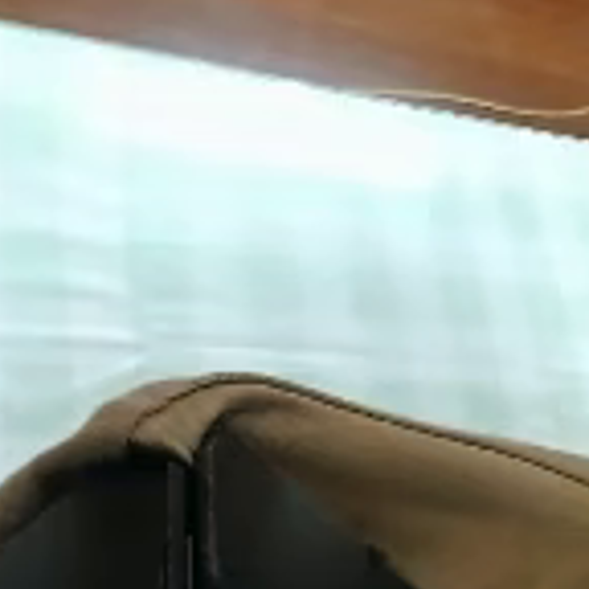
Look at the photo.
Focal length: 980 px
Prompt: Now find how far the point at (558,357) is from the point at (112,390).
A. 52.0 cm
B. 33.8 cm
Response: B. 33.8 cm

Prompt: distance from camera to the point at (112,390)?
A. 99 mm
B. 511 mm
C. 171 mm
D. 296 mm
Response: B. 511 mm

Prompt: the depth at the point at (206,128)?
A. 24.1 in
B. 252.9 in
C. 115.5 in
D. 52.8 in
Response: A. 24.1 in

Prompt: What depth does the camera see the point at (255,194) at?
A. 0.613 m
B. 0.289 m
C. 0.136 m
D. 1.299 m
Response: A. 0.613 m

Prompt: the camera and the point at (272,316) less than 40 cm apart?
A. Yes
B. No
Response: B. No

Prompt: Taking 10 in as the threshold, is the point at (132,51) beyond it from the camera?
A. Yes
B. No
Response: A. Yes

